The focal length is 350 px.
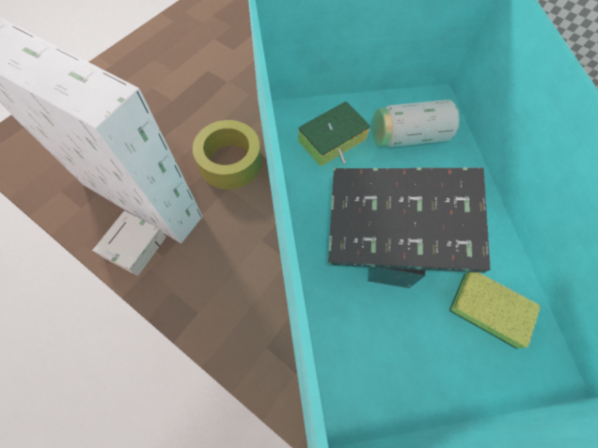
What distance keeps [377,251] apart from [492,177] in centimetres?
31.5

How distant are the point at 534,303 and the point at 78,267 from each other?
4.202 ft

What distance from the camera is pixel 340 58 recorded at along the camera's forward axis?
0.615 meters

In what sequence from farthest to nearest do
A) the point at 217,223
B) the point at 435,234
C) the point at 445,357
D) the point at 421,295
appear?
1. the point at 217,223
2. the point at 421,295
3. the point at 445,357
4. the point at 435,234

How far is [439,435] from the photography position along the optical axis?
405 millimetres

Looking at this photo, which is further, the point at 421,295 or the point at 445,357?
the point at 421,295

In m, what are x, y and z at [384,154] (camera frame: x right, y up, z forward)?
(0.155, 0.127, 0.635)

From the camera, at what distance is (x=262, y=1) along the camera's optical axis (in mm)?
503

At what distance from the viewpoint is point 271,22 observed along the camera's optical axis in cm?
53.3

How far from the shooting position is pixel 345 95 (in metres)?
0.692

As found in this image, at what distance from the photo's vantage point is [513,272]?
54.9cm

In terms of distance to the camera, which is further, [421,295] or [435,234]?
[421,295]

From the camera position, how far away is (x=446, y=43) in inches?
24.48

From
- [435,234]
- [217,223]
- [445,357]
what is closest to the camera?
[435,234]

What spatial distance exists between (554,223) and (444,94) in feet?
1.111

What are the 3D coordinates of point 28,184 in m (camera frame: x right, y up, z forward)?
(-0.457, 0.067, 0.587)

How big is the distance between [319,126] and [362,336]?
0.355m

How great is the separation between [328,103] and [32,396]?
1.164 m

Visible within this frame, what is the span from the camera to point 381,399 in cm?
46.7

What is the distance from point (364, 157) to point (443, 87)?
249 mm

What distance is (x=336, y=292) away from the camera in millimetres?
525

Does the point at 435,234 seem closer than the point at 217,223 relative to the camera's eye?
Yes

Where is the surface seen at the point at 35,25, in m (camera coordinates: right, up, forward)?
(-1.259, 0.947, 1.659)
